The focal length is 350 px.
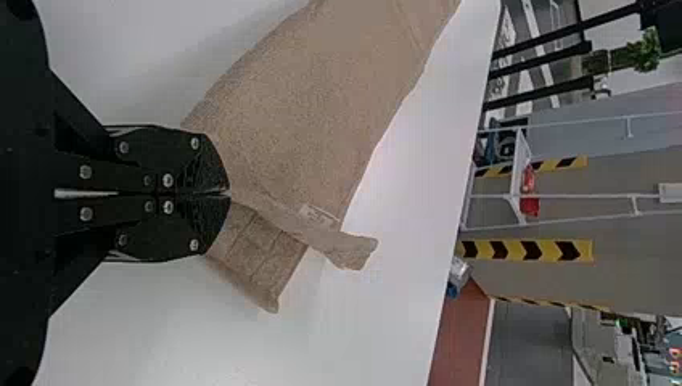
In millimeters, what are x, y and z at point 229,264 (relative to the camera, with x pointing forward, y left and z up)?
(255, 86, -54)

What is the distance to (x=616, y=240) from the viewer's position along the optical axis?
1.862 m

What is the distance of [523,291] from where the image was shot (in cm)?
254.5

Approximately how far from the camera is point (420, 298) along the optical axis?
1.506 feet

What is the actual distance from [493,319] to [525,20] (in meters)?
3.944

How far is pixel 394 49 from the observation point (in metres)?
0.447

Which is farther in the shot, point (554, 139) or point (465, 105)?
point (554, 139)

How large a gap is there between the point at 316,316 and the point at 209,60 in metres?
0.232

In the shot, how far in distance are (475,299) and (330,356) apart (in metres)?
2.621

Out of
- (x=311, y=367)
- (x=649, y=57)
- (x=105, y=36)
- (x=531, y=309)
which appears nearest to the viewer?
(x=105, y=36)

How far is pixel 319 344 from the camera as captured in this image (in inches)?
12.53

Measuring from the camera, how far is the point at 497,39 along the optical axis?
3.620 meters

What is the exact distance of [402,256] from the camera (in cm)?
43.7

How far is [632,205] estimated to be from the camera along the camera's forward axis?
6.166 ft

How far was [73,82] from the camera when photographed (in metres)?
0.195

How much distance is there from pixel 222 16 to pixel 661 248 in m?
2.265

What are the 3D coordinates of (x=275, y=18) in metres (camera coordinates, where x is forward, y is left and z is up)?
(0.315, 0.064, 0.157)

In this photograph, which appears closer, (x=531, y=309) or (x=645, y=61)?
(x=531, y=309)

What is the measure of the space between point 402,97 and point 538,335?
14.139 feet

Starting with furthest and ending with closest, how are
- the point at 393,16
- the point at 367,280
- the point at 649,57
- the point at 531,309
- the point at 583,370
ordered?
the point at 649,57 > the point at 583,370 > the point at 531,309 > the point at 393,16 > the point at 367,280

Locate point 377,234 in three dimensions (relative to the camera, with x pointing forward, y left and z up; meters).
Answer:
(0.399, -0.035, -0.049)

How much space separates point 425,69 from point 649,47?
9.509 m

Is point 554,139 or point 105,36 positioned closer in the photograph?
point 105,36
